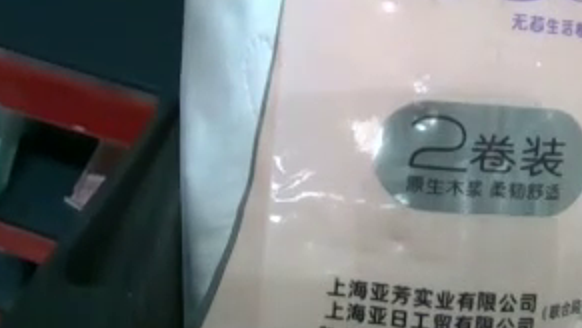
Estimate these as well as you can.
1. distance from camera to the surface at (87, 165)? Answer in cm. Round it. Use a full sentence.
The range from the camera to the surface at (87, 165) is 86 cm.
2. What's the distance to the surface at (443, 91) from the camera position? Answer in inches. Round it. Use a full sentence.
Seen from the camera, the surface at (443, 91) lies at a depth of 3 in.
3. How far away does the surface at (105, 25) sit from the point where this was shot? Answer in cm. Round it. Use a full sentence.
The surface at (105, 25) sits 45 cm from the camera.
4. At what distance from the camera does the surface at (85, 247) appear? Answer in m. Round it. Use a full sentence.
The distance from the camera to the surface at (85, 247) is 0.09 m.
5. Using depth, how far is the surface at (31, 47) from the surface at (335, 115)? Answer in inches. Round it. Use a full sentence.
The surface at (31, 47) and the surface at (335, 115) sit about 16 in from each other.
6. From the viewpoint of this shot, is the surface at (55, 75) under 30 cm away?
No.
